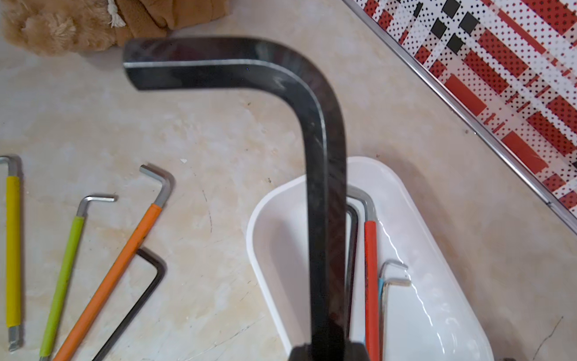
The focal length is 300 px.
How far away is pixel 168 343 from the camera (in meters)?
0.298

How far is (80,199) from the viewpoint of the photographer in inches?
13.63

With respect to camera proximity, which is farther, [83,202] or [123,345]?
[83,202]

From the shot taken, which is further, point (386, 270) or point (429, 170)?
point (429, 170)

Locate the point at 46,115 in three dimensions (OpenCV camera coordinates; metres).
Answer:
(-0.273, -0.067, 0.379)

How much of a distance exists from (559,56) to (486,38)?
0.084 m

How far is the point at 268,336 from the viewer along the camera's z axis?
30.1cm

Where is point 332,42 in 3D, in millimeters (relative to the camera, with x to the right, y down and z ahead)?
(68, -188, 447)

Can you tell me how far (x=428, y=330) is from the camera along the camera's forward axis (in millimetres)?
303

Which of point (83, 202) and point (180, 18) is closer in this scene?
point (83, 202)

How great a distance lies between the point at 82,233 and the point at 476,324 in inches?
15.81

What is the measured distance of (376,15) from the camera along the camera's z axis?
1.551 feet

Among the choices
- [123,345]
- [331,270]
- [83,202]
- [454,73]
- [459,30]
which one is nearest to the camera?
[331,270]

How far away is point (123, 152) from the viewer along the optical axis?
1.205ft

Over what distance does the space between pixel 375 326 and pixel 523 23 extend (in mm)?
354

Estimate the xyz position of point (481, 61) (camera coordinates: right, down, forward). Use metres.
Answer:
(0.260, -0.148, 0.380)

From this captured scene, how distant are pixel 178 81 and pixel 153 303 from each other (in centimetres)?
29.6

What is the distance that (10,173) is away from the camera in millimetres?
349

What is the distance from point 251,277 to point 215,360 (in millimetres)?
81

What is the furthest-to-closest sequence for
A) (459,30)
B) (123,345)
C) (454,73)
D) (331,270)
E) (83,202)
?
(454,73) → (459,30) → (83,202) → (123,345) → (331,270)

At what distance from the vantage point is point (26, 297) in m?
0.311

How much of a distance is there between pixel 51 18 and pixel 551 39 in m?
0.518

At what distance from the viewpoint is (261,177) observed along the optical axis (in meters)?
0.365
